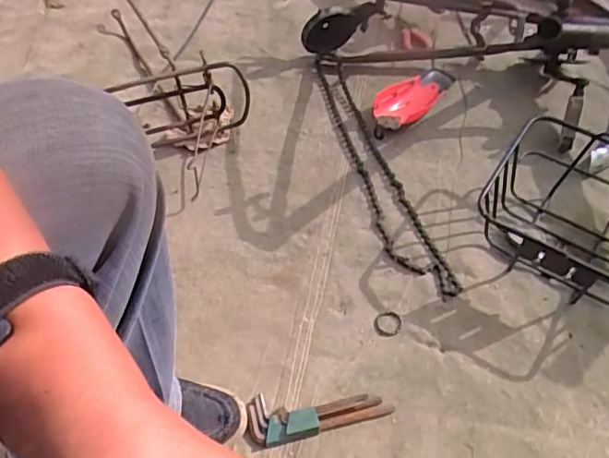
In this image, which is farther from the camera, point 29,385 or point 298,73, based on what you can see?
point 298,73

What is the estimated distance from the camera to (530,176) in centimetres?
86.0

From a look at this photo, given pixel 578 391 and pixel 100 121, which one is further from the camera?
pixel 578 391

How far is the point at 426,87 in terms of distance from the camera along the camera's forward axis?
3.140 feet

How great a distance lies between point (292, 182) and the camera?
0.90 m

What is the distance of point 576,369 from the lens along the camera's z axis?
71.7 centimetres

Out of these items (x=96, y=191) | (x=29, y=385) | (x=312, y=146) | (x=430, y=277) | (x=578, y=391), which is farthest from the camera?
(x=312, y=146)

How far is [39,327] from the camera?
0.721 ft

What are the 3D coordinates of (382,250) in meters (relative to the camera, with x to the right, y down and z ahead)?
(0.116, 0.032, 0.821)

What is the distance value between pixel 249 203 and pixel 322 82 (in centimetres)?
28.9

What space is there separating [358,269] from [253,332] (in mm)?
177

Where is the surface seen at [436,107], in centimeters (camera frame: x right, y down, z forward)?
(22.5, -20.7, 94.0)

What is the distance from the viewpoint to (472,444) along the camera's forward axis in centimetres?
66.6

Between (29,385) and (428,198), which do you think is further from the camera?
(428,198)

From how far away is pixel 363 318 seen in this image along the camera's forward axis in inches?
30.08

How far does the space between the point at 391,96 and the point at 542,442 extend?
22.66 inches

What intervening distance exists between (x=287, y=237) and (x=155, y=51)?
18.81 inches

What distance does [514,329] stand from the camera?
75.0 cm

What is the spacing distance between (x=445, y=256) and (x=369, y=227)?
12.0 centimetres

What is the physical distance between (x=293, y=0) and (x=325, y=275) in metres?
0.61

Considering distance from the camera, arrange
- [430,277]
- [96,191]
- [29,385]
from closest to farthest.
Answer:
[29,385] → [96,191] → [430,277]

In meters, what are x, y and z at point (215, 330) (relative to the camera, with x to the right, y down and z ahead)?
(-0.123, 0.139, 0.762)

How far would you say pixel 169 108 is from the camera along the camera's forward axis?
0.99 m
